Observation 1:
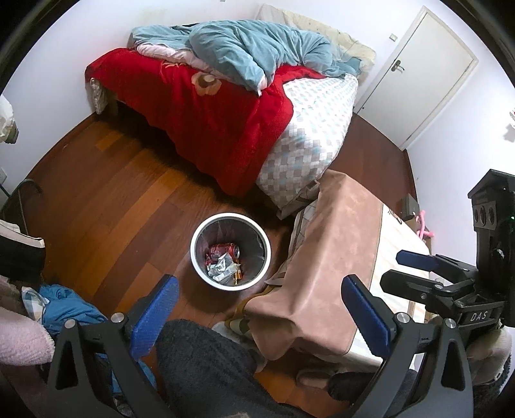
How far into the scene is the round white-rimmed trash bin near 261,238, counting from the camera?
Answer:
Approximately 25.1 inches.
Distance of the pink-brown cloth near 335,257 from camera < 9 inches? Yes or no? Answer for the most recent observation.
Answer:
No.
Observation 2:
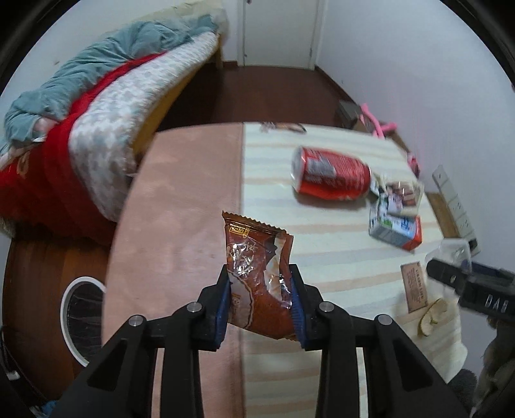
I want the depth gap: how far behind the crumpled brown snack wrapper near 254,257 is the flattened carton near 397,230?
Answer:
4.9 inches.
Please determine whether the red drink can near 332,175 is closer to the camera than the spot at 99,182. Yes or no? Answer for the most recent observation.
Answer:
Yes.
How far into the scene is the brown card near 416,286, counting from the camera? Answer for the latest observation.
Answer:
Somewhere near 8.7 inches.
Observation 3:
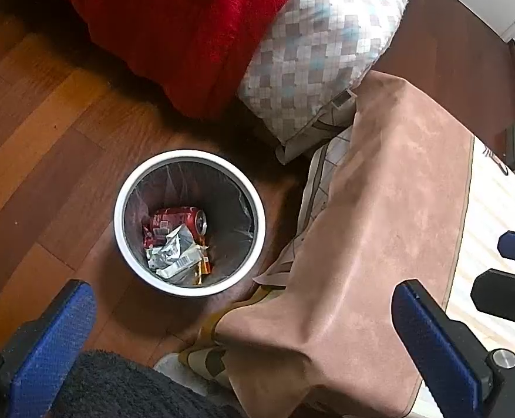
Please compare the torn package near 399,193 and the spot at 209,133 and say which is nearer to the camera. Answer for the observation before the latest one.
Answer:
It looks like the torn package near 399,193 is nearer.
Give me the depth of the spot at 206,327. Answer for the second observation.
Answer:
The spot at 206,327 sits about 2.5 inches away.
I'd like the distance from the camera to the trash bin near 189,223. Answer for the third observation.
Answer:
Looks like 27.8 inches.
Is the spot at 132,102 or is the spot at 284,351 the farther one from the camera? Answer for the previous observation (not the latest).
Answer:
The spot at 132,102 is deeper.
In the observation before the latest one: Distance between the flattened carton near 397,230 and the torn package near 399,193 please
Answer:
Roughly 2.2 inches.
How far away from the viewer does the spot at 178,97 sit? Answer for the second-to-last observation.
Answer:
About 53.4 inches.
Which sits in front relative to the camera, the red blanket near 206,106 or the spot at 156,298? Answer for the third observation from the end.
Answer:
It's the spot at 156,298.
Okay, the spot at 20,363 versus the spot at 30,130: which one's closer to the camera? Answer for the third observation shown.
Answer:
The spot at 20,363, I think.
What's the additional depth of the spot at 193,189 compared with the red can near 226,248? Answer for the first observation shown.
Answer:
The spot at 193,189 is 9.0 inches farther back.
